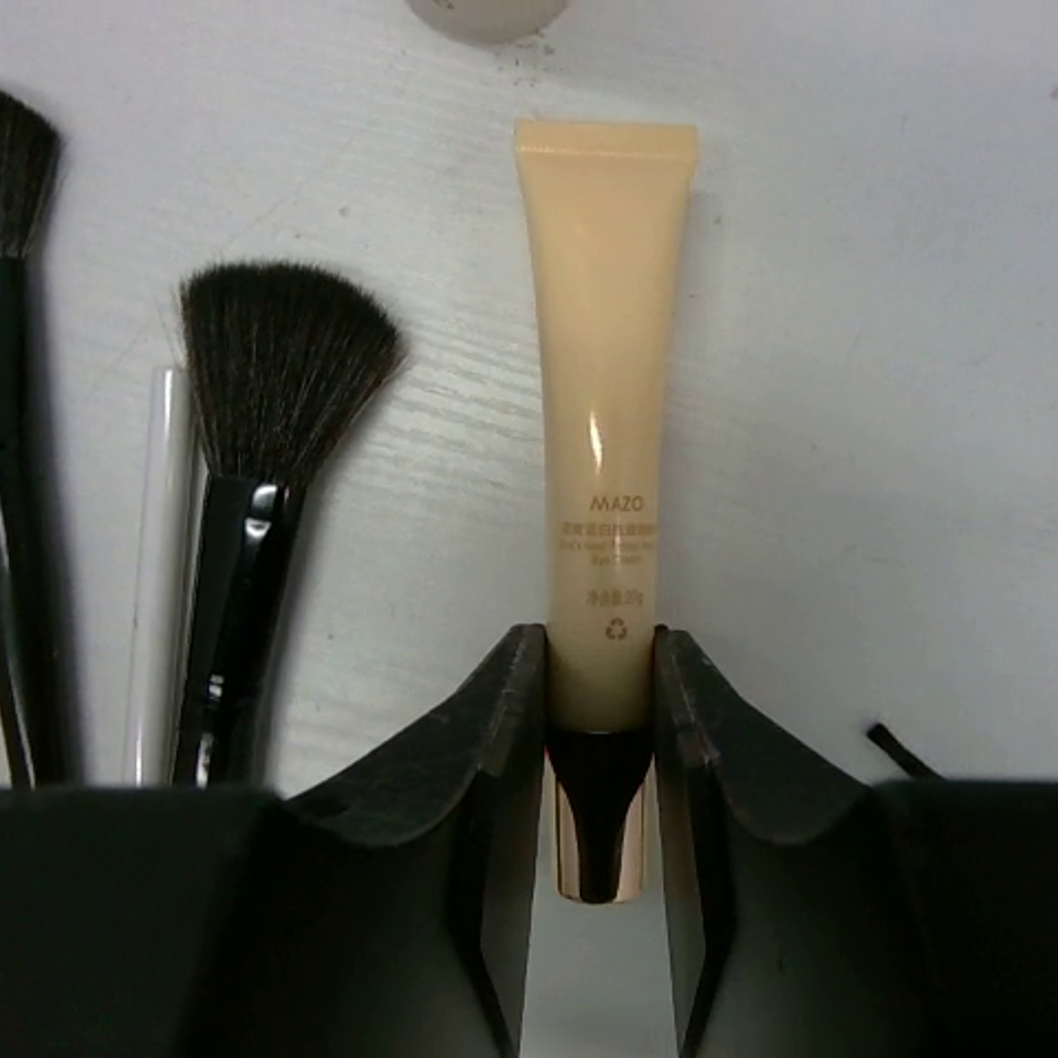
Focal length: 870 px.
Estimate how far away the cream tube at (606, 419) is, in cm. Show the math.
Physical span ≈ 13.4 cm
Edge pixels: (606, 124), (606, 900)
Span in the image = 900 - 124 = 776 px
Distance = focal length * physical span / span in the image = 870 * 13.4 / 776 = 15.0 cm
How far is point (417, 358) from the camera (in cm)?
16.2
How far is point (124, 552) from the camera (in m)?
0.162
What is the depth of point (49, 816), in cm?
3.4
